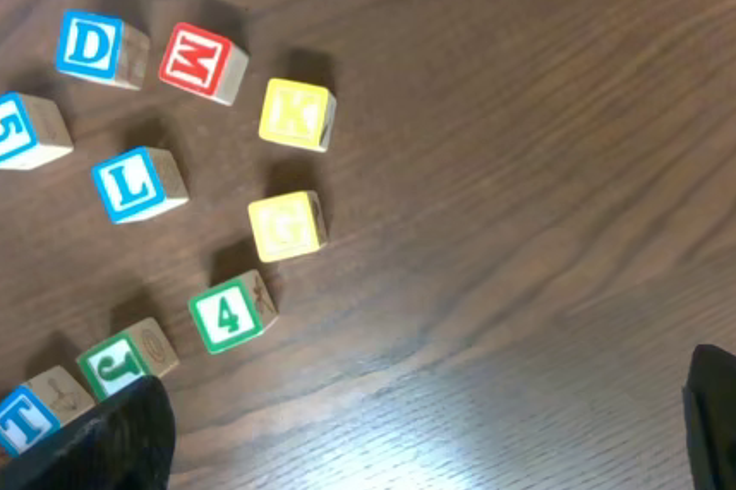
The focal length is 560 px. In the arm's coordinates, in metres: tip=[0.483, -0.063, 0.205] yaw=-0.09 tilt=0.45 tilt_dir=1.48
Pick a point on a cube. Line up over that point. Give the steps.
Cube: at (205, 62)
Going straight down, the gripper lands at: (412, 276)
Gap right in the image ≈ -0.104 m
Gap up in the image ≈ 0.109 m
Image right, in the arm's axes = (cos(yaw), sin(yaw)) = (cos(-0.09), sin(-0.09)) = (0.996, -0.090)
Image up, in the arm's axes = (-sin(yaw), cos(yaw)) = (0.090, 0.996)
Move = gap right × image right + gap up × image up = -0.104 × (0.996, -0.090) + 0.109 × (0.090, 0.996) = (-0.094, 0.118) m
Target = tip + move = (0.483, -0.063) + (-0.094, 0.118) = (0.389, 0.055) m
Distance to move = √((-0.094)² + 0.118²) = 0.151 m
Lined up already (within 0.02 m)? 0.151 ≥ 0.02, so no
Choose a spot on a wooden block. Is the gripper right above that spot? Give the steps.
Wooden block: at (285, 216)
Going straight down, the gripper lands at: (412, 276)
Gap right in the image ≈ -0.063 m
Gap up in the image ≈ 0.032 m
Image right, in the arm's axes = (cos(yaw), sin(yaw)) = (cos(-0.09), sin(-0.09)) = (0.996, -0.090)
Image up, in the arm's axes = (-sin(yaw), cos(yaw)) = (0.090, 0.996)
Move = gap right × image right + gap up × image up = -0.063 × (0.996, -0.090) + 0.032 × (0.090, 0.996) = (-0.060, 0.038) m
Target = tip + move = (0.483, -0.063) + (-0.060, 0.038) = (0.423, -0.025) m
Distance to move = √((-0.060)² + 0.038²) = 0.071 m
Lined up (within 0.02 m)? 0.071 ≥ 0.02, so no
